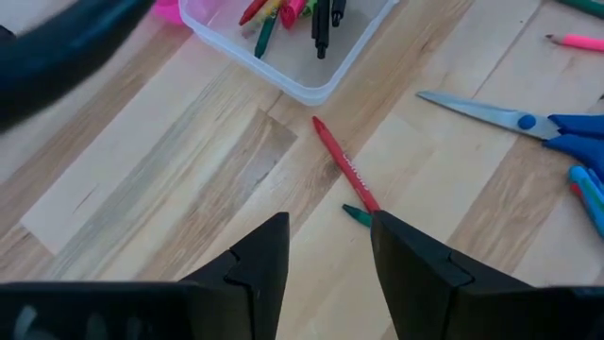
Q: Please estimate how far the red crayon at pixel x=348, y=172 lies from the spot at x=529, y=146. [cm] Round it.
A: 14
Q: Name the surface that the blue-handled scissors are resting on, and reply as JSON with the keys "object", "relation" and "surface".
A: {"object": "blue-handled scissors", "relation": "on", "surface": "wooden surface"}
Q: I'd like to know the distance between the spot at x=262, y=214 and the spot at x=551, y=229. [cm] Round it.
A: 20
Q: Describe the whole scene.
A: A black two-fingered gripper is above a light wooden surface, near a red crayon and a green-tipped item. A clear plastic container holding crayons and pens sits at the top, and blue-handled scissors lie on the right. A pink pencil and other drawing tools are near the right edge.
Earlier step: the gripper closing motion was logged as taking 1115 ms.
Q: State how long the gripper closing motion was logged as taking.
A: The gripper closing motion was logged as taking 1115 ms.
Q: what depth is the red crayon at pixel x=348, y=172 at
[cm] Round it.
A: 22
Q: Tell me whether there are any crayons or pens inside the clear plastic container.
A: Yes, there are several inside the container.
